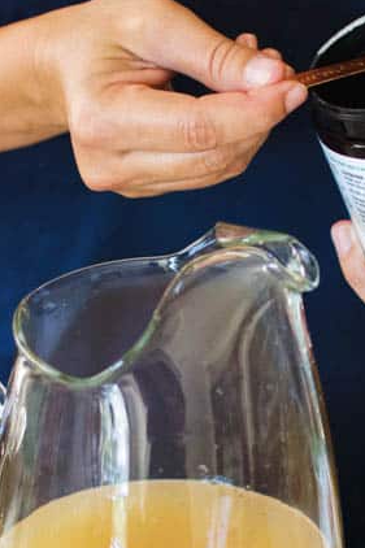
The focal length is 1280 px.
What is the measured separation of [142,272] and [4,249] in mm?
314

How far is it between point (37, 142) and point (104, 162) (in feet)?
0.48

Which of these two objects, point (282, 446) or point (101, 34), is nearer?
point (282, 446)

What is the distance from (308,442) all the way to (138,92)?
19 centimetres

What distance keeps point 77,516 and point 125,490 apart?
2 centimetres

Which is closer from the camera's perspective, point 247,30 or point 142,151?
point 142,151

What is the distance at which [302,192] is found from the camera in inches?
32.3

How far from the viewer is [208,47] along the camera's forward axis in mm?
599

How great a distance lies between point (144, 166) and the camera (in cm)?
63

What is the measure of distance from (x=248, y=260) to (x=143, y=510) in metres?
0.11

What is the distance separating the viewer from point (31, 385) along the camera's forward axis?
50 cm

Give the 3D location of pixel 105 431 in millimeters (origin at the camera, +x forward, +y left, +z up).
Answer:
(487, 29, -60)

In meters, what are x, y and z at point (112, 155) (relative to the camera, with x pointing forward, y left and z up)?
(0.63, 0.03, 0.06)

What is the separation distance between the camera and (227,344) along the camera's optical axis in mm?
499

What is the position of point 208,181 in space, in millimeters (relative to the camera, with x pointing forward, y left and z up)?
(644, -13, 46)

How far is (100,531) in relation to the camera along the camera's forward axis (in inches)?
19.1

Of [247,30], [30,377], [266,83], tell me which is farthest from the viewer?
[247,30]

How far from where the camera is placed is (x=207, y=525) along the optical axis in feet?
1.59

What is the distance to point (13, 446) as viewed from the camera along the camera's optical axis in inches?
20.3

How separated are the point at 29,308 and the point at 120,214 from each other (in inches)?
11.5

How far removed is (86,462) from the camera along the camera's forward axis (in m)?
0.49

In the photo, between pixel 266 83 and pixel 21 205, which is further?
pixel 21 205

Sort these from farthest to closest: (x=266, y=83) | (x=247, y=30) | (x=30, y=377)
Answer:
(x=247, y=30)
(x=266, y=83)
(x=30, y=377)
